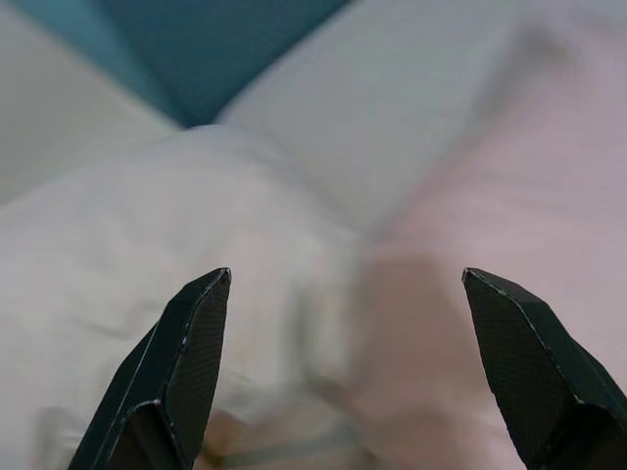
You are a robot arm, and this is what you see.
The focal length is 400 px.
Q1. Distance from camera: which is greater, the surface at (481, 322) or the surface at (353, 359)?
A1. The surface at (353, 359)

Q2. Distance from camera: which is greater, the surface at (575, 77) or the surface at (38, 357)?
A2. The surface at (575, 77)

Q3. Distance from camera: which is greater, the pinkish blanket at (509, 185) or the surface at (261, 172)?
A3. The surface at (261, 172)

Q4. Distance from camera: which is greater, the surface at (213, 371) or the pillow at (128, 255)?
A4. The pillow at (128, 255)

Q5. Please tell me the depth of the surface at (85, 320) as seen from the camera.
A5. ~8.4 inches

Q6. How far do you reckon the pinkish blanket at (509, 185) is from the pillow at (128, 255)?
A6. ~8.4 inches

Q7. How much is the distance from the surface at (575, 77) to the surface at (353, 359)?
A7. ~8.6 inches

